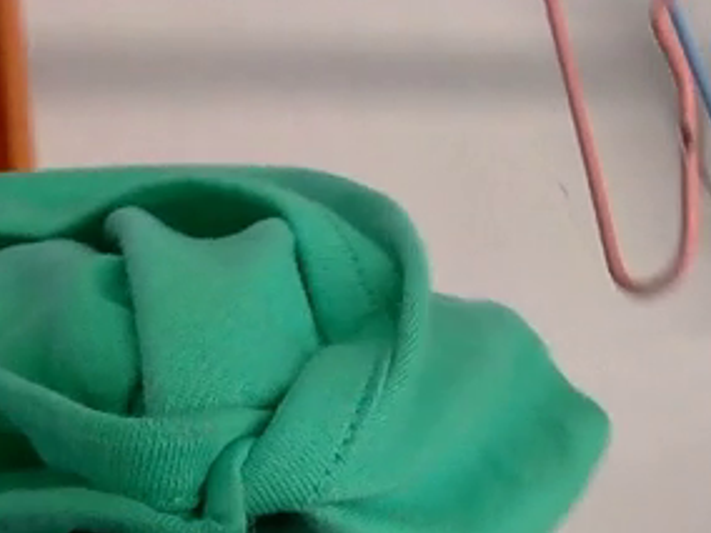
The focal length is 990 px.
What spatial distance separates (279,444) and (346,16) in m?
0.616

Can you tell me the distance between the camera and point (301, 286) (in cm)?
12.5

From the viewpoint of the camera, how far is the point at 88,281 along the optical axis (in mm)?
118

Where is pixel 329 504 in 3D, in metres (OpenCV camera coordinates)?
(-0.003, 0.027, 0.111)

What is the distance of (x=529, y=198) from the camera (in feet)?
2.201

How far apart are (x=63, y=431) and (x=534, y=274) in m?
0.561

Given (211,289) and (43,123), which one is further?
(43,123)

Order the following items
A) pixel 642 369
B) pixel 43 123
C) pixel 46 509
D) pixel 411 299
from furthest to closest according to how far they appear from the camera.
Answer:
pixel 642 369 → pixel 43 123 → pixel 411 299 → pixel 46 509

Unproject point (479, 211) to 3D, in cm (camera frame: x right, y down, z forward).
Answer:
(7.7, -3.4, 65.2)

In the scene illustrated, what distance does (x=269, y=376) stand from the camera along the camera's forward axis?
0.111 meters

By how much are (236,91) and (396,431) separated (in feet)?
1.762

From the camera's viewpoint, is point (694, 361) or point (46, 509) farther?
point (694, 361)

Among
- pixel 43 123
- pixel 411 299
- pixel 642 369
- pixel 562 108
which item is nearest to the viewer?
pixel 411 299

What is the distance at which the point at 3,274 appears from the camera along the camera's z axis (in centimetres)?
12.1

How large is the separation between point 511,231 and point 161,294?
553 mm

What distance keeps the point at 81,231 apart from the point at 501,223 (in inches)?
21.17

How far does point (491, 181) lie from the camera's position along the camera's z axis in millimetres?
667

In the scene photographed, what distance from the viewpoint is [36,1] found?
611 millimetres

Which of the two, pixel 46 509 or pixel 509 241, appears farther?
pixel 509 241

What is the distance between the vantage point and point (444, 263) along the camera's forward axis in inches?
24.57

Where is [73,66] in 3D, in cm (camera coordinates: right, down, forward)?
(-17.3, -12.3, 59.8)

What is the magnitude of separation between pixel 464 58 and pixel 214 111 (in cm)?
19.1

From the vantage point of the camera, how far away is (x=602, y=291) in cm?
65.6
